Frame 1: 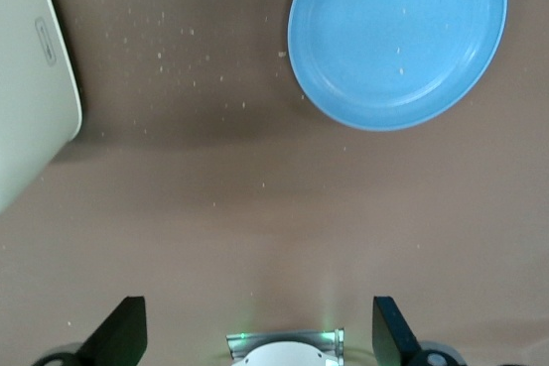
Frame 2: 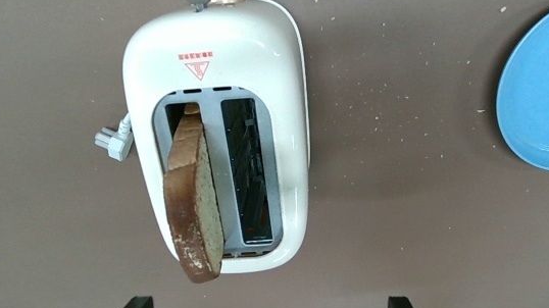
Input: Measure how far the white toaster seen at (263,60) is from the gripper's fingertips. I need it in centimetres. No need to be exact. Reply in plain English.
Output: 17 cm.
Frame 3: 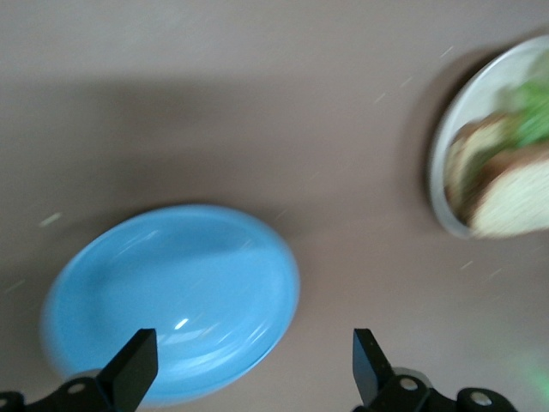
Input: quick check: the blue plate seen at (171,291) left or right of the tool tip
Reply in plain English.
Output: Left, I think.
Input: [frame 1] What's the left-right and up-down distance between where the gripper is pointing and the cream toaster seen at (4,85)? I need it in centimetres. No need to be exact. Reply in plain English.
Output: Correction is 19 cm left and 11 cm up.
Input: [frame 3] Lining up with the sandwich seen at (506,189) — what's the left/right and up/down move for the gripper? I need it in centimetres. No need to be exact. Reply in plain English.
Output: The move is 25 cm right and 7 cm up.
